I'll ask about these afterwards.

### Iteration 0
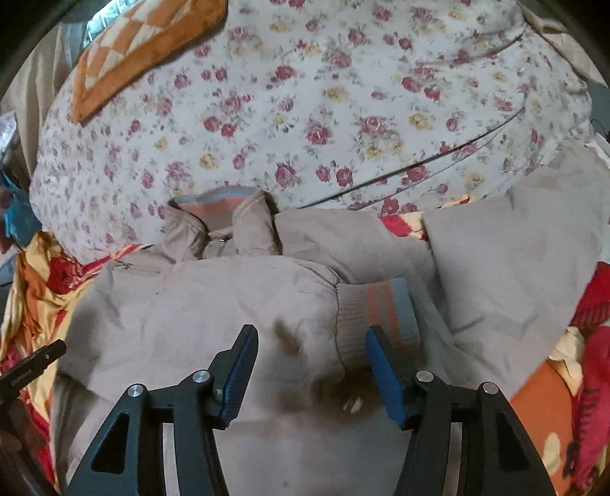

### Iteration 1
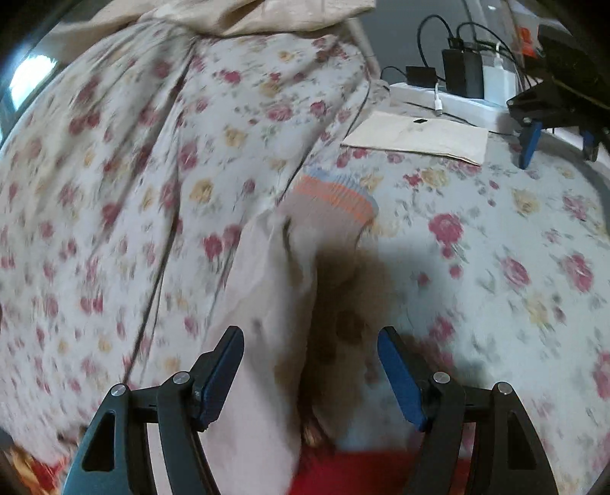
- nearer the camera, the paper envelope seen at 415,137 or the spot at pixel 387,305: the spot at pixel 387,305
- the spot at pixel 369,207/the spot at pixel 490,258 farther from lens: the spot at pixel 369,207
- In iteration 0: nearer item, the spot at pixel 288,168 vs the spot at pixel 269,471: the spot at pixel 269,471
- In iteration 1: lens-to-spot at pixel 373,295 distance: 0.143 m
